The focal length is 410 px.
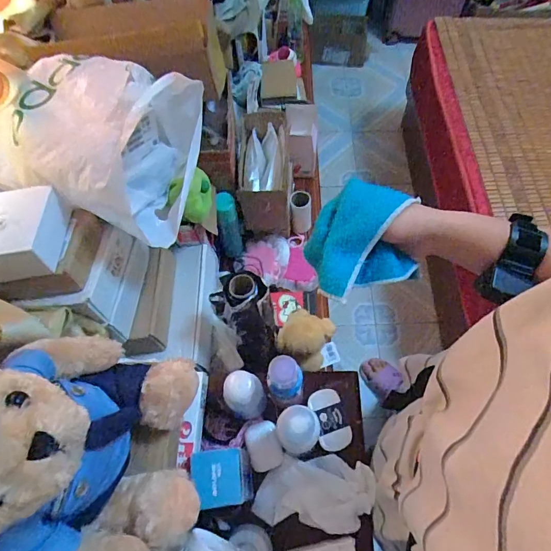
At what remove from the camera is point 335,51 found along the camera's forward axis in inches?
81.77

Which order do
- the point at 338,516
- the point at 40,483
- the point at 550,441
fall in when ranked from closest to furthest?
the point at 550,441
the point at 40,483
the point at 338,516

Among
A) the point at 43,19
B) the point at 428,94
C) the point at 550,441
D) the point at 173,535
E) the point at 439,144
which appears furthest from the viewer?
the point at 428,94

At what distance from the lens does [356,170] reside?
1775 millimetres

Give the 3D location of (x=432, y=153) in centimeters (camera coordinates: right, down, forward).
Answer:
(48.9, -38.0, 122.2)

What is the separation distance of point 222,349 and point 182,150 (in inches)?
12.44

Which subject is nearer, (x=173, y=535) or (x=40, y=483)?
(x=40, y=483)

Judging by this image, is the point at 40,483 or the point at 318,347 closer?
the point at 40,483

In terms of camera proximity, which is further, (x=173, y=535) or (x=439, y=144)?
(x=439, y=144)

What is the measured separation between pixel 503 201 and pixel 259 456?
2.960 ft

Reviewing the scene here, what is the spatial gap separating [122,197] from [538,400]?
0.42m

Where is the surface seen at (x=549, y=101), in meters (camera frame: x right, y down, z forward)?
(0.827, -0.523, 1.152)

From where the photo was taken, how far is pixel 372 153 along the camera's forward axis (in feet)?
5.78

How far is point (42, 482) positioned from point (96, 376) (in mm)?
178

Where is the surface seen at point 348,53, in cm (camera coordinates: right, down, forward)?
(39.3, -119.8, 211.8)

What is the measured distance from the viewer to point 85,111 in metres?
0.50

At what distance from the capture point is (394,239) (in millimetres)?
402

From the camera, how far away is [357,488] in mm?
525

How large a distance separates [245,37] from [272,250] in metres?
0.57

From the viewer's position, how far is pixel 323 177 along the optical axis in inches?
67.74

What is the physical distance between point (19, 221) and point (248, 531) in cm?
45.1

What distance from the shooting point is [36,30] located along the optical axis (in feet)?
2.19

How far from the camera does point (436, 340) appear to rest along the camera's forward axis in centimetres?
137.4
